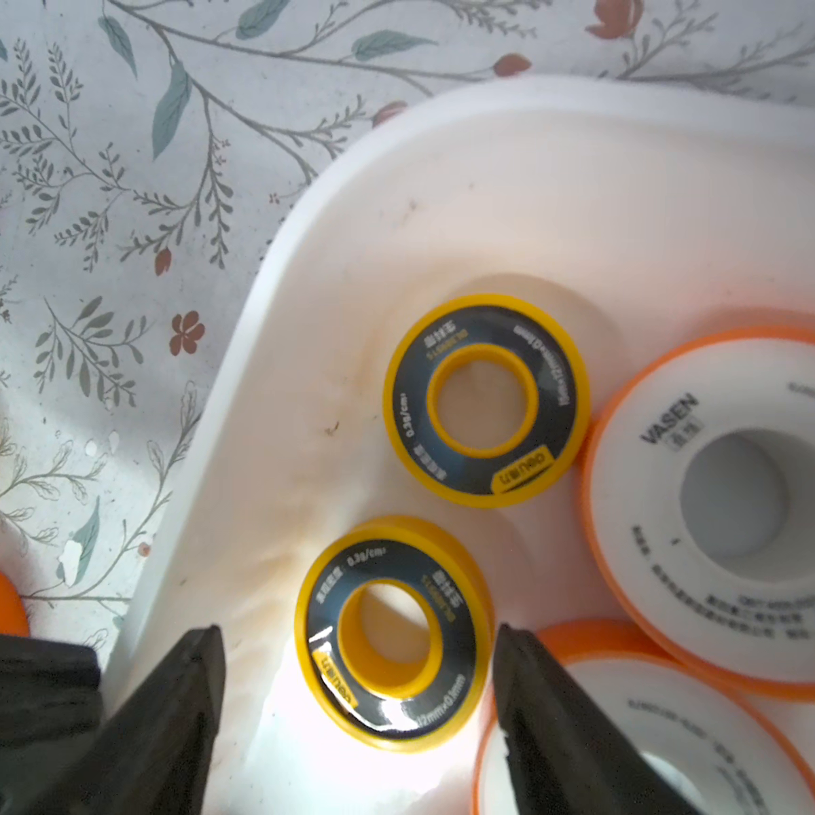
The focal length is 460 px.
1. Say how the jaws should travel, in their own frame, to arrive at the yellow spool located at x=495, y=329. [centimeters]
right 3.7 centimeters; up 4.8 centimeters; forward 5.8 centimeters
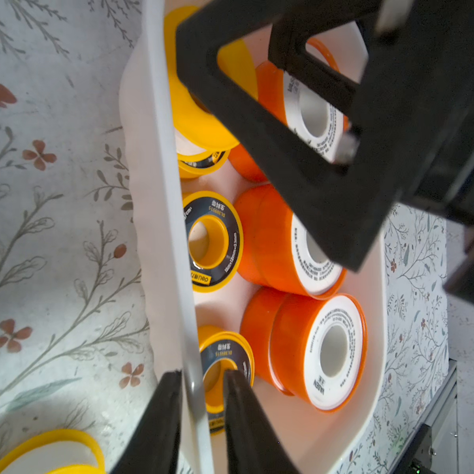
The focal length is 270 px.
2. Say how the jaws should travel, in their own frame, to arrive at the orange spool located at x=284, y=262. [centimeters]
right 4.1 centimeters; up 0.9 centimeters; forward 6.2 centimeters
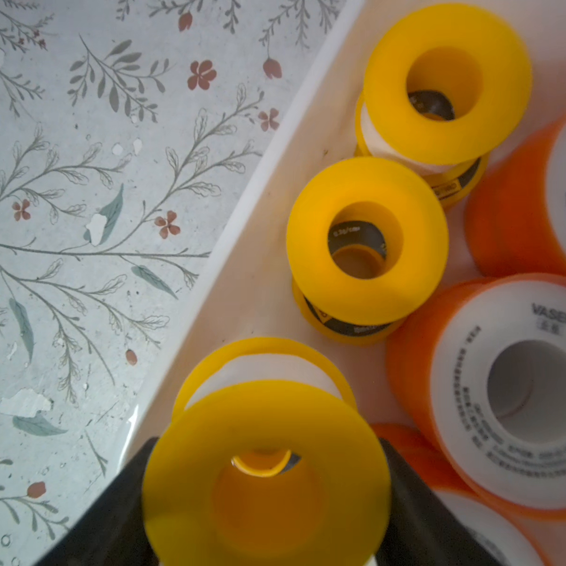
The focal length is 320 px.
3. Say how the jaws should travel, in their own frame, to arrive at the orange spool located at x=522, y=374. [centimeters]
right 9.8 centimeters; up 0.3 centimeters; forward 3.1 centimeters
